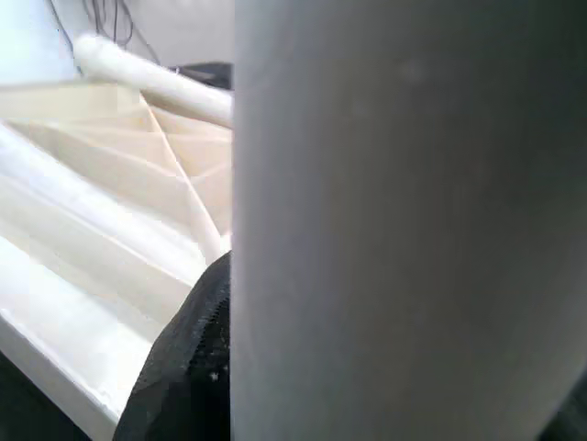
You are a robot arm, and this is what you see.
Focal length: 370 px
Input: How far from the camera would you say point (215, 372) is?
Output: 6.0 cm
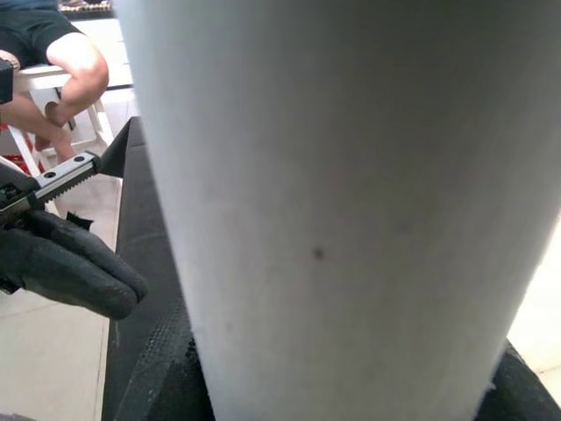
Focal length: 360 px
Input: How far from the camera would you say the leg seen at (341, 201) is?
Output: 4.1 cm
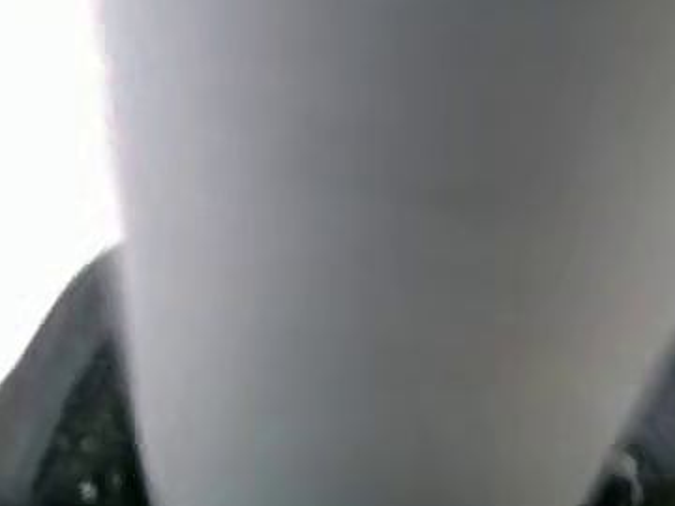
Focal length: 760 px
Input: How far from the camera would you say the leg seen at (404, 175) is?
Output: 4.7 cm
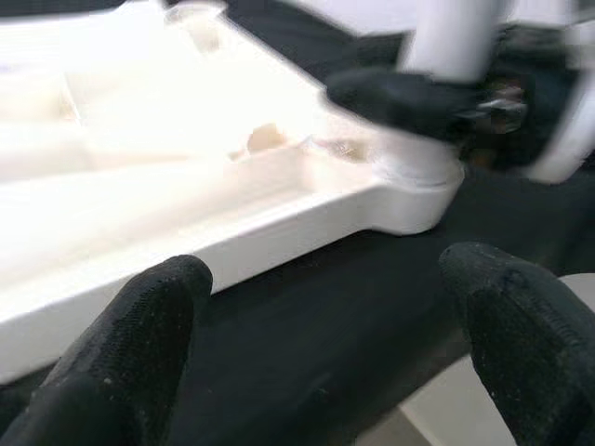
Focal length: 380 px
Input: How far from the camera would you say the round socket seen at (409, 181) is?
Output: 20.7 cm
